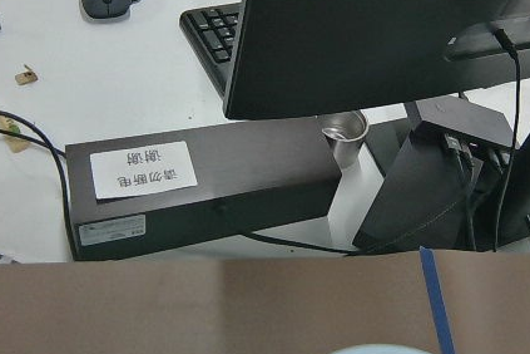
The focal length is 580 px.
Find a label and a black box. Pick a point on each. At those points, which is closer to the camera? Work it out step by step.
Label: at (104, 231), depth ≈ 46.1 cm
Black box: at (266, 175), depth ≈ 50.8 cm
Compare the depths: 46.1 < 50.8
Closer to the camera: label
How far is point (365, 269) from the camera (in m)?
0.43
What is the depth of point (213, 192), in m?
0.48
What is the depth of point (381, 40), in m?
0.43
